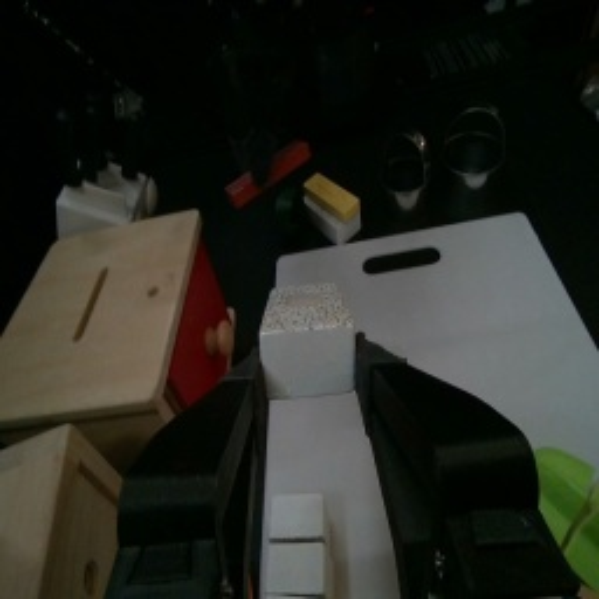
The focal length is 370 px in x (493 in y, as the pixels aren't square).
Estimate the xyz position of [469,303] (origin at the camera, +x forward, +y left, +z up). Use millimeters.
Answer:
(325, -150, -1)

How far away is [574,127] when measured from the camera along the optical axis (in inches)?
16.94

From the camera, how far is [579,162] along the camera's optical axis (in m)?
0.398

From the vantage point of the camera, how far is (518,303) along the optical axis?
1.034 feet

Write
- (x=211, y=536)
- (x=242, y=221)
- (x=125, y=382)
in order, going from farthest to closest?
(x=242, y=221), (x=125, y=382), (x=211, y=536)

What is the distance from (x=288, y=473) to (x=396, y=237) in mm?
218

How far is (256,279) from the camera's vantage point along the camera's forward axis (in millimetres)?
404

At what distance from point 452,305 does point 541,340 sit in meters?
0.071

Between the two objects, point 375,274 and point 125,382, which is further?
point 375,274

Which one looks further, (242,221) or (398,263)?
(242,221)

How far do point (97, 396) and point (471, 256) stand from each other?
328mm

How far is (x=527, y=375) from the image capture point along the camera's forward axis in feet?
0.917

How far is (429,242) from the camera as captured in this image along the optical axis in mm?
375

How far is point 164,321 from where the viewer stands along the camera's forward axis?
25.4 cm

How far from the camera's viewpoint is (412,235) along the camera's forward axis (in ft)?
1.268

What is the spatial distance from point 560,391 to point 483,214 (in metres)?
0.165

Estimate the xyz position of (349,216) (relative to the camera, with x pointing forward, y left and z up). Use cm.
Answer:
(39.0, -5.2, 6.8)
